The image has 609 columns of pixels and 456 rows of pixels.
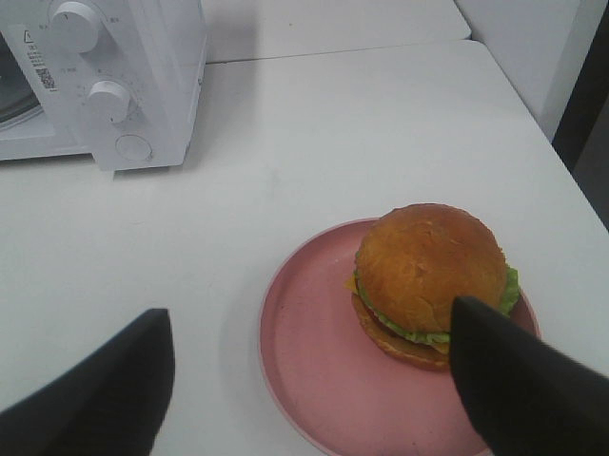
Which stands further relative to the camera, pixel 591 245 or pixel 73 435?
pixel 591 245

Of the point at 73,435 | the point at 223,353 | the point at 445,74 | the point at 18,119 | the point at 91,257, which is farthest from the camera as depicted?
the point at 445,74

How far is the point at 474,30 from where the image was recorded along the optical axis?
0.715m

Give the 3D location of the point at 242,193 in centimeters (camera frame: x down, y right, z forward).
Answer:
(-1.8, -6.6, 50.0)

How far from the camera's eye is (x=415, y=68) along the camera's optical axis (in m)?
0.650

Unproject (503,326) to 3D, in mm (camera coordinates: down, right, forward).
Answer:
(24, 41, 99)

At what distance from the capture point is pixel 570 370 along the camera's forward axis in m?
0.083

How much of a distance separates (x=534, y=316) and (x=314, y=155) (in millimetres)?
282

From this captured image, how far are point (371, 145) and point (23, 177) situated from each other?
1.287 ft

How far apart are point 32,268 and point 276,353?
255 mm

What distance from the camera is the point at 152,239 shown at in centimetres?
46.1

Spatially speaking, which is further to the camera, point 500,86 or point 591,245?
point 500,86

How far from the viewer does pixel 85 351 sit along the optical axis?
1.270ft

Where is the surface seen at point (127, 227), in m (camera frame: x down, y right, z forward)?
(0.017, -0.177, 0.476)

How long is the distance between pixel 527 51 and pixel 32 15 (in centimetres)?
51.2

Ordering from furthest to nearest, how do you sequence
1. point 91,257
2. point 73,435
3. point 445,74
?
point 445,74
point 91,257
point 73,435

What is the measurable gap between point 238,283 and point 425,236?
179 mm

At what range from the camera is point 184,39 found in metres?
0.561

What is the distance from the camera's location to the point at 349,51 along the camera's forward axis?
694 millimetres

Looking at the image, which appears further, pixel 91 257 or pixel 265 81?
pixel 265 81

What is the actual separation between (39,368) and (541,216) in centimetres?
45.4

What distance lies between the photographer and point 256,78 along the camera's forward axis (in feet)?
2.158

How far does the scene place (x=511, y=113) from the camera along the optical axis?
56.7 cm
